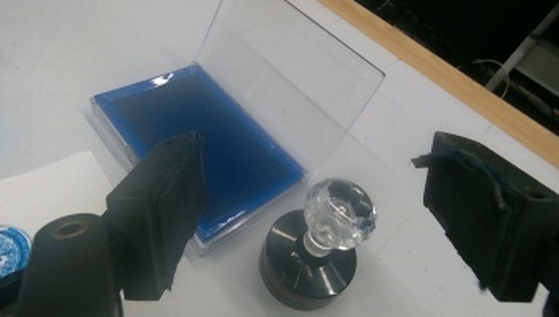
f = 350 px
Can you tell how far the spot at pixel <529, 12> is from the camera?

130.7 centimetres

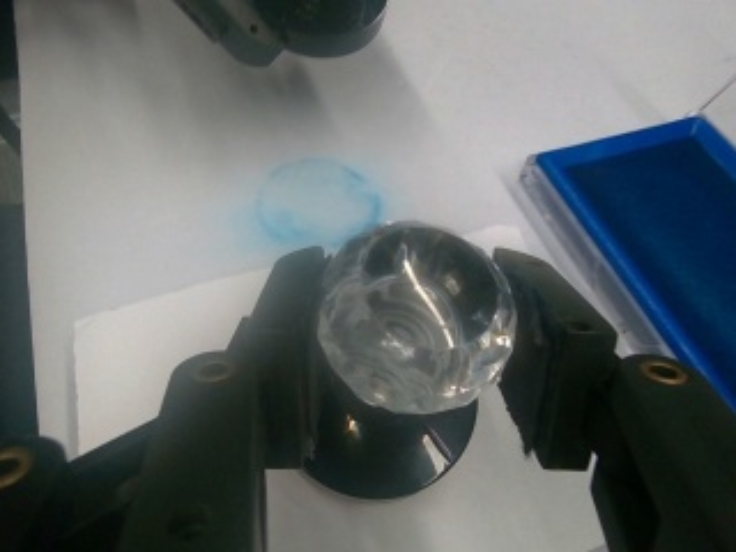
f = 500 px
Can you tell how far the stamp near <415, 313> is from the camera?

8.2 centimetres

